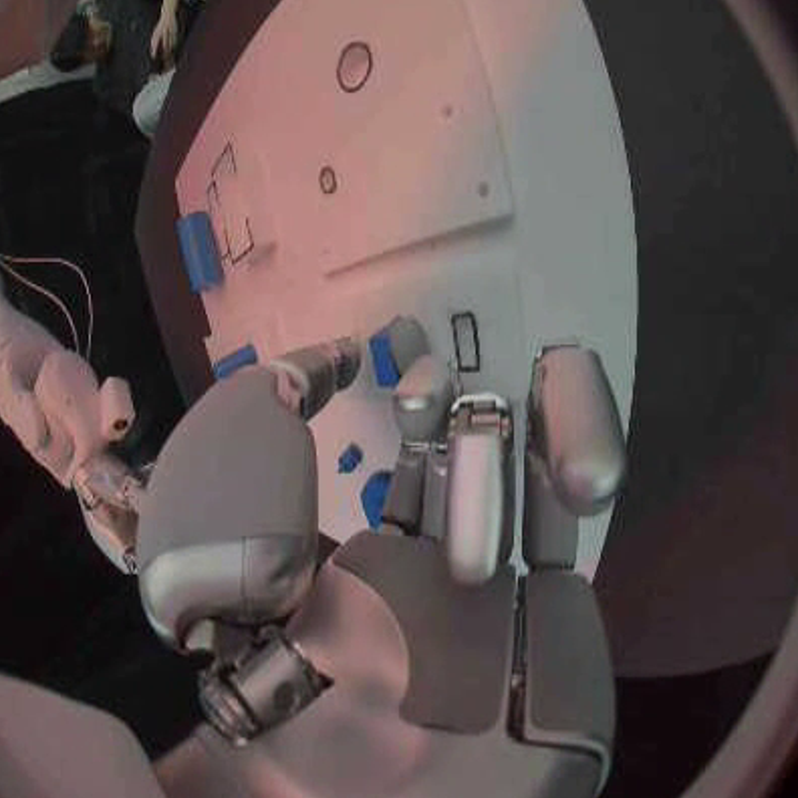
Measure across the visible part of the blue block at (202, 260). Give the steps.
True size ~ 6.4 cm
Edge pixels: (191, 213), (209, 286)
Apparent size = sqrt((209 - 191)**2 + (286 - 213)**2) = 75 px
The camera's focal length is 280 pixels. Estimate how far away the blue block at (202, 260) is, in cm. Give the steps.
Depth = focal length * true size / apparent size = 280 * 6.4 / 75 = 23.9 cm
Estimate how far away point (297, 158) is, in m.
0.15
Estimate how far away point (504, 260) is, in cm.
10.9
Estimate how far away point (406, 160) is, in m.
0.11
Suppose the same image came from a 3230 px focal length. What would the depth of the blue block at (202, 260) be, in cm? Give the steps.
Depth = focal length * true size / apparent size = 3230 * 6.4 / 75 = 275.6 cm
